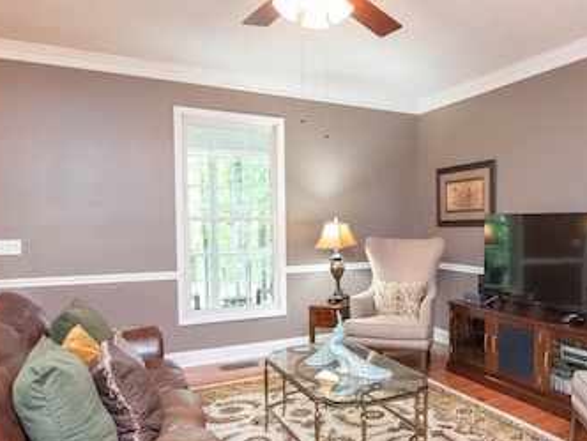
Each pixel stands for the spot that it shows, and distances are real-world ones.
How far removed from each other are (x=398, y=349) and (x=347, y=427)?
106cm

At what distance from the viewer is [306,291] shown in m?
4.94

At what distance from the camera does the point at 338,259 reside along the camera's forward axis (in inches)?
184

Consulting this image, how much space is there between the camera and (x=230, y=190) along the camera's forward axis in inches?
191

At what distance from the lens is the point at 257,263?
4958 mm

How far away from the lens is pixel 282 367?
283 centimetres

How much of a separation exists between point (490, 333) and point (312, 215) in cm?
221

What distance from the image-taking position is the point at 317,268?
16.3 ft

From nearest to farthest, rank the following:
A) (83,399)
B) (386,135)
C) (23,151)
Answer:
(83,399), (23,151), (386,135)

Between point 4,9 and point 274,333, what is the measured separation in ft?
10.5

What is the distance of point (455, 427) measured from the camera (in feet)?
9.13

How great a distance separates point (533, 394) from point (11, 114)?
4.41 meters

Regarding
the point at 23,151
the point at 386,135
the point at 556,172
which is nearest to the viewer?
the point at 556,172

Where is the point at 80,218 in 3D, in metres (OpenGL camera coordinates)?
(-1.65, 0.00, -4.36)

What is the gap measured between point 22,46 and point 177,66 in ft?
3.51

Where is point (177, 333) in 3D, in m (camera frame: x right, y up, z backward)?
(-0.97, -1.02, -4.56)

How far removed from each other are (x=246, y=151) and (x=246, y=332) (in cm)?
174

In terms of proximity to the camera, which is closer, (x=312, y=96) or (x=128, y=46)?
(x=128, y=46)

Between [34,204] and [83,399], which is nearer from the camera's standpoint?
[83,399]

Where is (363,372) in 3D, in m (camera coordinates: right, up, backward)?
(0.39, -0.82, -2.53)

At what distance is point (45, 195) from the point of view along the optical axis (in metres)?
4.29

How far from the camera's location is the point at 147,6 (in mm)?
3280

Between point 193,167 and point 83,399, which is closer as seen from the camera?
point 83,399
